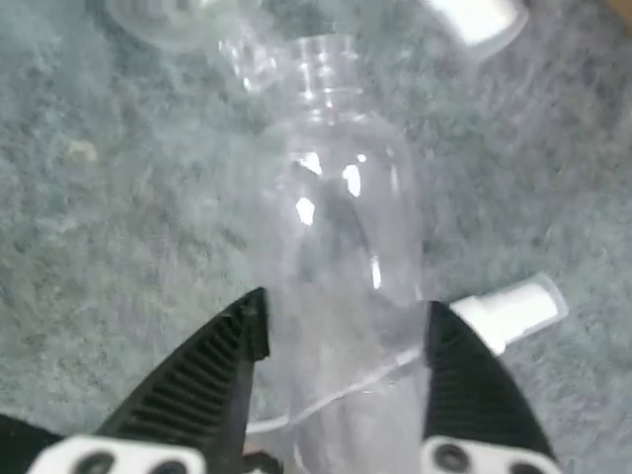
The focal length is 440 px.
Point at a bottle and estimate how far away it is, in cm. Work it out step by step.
Location: (314, 219)
Endpoints: (256, 256), (420, 252)
Size in pixels = √((420 − 256)² + (256 − 252)²) = 164 px
Actual size ≈ 5.8 cm
Distance = focal length × actual size / size in pixels = 440 × 5.8 / 164 = 15.6 cm
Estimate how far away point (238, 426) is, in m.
0.096
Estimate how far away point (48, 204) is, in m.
0.152
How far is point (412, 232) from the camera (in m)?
0.152
